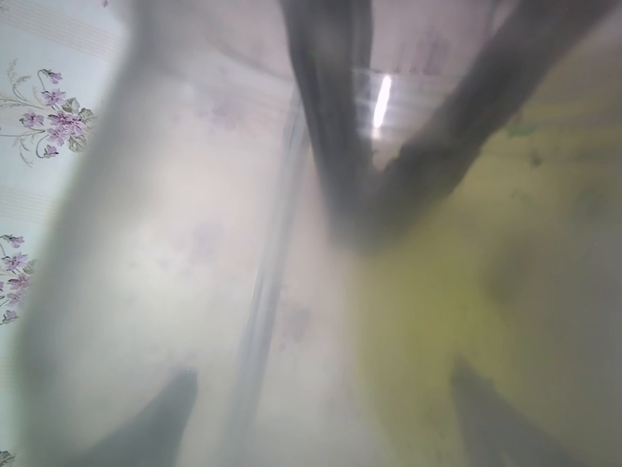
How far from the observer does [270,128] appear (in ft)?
1.51

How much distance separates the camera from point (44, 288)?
39.0 centimetres

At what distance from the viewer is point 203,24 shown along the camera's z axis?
0.43 metres

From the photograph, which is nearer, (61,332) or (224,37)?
(61,332)

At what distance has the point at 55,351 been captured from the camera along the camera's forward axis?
393 mm

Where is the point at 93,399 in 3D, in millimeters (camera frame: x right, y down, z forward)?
(-317, 227, 404)

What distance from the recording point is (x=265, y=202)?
46.2cm

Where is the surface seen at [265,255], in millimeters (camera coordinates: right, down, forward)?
(-78, 35, 460)

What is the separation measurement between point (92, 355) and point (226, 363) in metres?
0.19

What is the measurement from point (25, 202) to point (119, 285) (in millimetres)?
157

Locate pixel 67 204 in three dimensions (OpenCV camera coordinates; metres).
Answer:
(-0.348, -0.039, 0.394)

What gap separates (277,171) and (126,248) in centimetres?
25.9

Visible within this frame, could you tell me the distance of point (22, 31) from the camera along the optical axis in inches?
14.65

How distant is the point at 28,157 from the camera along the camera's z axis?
38.1cm

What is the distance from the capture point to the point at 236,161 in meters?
0.45

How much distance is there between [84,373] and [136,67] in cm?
43.1

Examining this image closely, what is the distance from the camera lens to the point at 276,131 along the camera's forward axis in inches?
18.23

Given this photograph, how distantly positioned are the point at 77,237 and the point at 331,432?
0.52m

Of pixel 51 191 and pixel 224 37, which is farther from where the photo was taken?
pixel 224 37

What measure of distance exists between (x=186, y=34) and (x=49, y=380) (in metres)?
0.52
